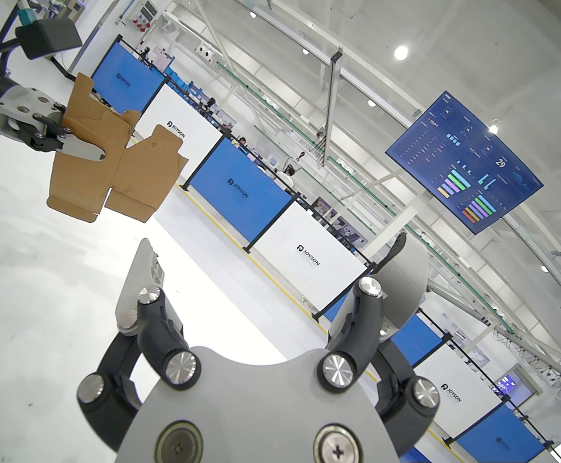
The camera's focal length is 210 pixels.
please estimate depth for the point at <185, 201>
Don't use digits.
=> Two hundred eighty-seven centimetres.
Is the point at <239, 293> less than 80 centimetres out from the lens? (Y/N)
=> N.
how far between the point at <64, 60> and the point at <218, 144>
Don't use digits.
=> Two hundred twenty-nine centimetres.
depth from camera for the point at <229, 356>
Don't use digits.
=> Forty-five centimetres.
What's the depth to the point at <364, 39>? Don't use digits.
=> Three hundred thirty-four centimetres.
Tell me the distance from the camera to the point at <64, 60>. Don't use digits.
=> Two hundred sixty-two centimetres.
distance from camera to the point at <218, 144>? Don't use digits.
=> Three hundred seven centimetres.
